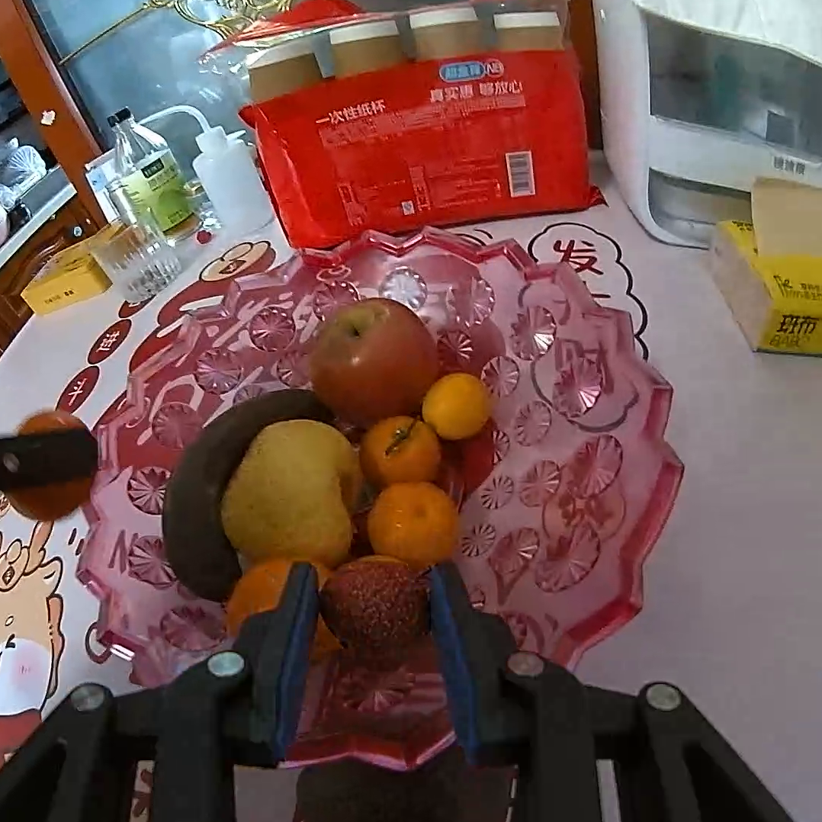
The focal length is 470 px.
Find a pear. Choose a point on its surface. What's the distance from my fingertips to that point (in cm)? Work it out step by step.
Where the fingertips would meet: at (376, 582), depth ≈ 12.9 cm
Pear: at (288, 494), depth ≈ 17.7 cm
Ahead = object depth - fingertip depth = 17.7 - 12.9 = 4.8 cm
Right of the fingertips ≈ -3.4 cm
Down from the fingertips ≈ -2.1 cm
Straight-line distance = √(ahead² + right² + down²) = √(4.8² + (-3.4)² + (-2.1)²) = 6.2 cm
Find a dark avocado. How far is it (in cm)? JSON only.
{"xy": [380, 807], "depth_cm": 12.0}
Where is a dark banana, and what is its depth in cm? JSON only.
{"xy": [197, 509], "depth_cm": 20.2}
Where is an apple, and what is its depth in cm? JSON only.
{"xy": [376, 368], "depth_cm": 21.9}
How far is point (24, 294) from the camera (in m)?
0.519
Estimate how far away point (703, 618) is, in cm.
16.5
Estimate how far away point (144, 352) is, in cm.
38.7
